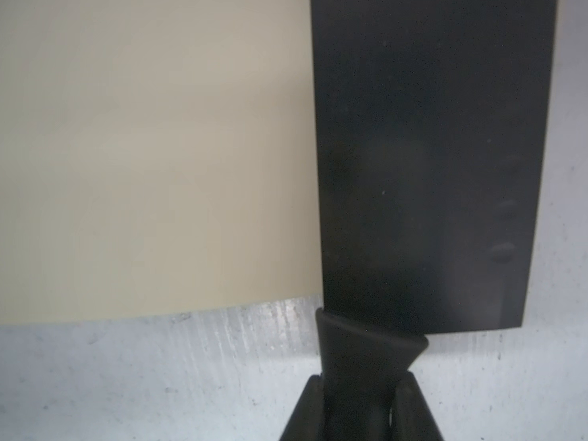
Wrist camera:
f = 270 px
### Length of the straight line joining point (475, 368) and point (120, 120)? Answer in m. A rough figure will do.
About 0.16 m.

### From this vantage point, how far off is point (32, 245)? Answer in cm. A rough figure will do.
11 cm from the camera.

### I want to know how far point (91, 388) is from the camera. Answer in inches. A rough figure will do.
Somewhere near 5 in.

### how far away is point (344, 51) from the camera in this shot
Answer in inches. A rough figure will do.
It's 3 in away.

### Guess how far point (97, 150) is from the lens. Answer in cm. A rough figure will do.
Estimated at 10 cm.

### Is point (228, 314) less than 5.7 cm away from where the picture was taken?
no

